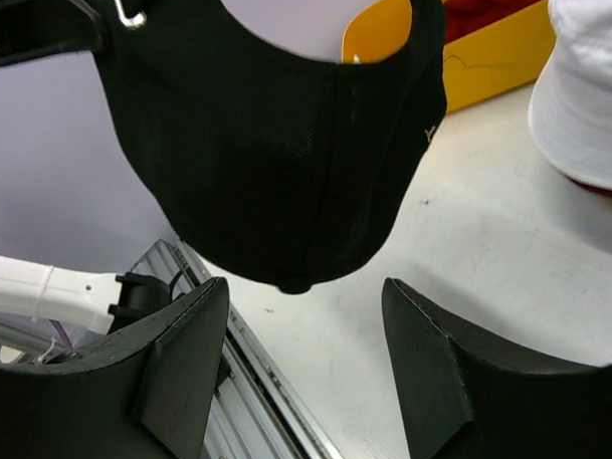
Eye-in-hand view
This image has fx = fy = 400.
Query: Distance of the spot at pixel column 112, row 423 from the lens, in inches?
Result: 2.5 inches
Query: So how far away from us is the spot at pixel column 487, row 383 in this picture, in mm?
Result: 61 millimeters
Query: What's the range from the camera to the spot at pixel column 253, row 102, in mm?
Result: 153 millimeters
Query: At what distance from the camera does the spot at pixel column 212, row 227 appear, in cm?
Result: 19.0 centimeters
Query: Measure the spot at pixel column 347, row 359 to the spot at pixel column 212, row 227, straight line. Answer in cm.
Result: 32.0 centimeters
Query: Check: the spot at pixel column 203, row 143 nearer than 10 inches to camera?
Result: yes
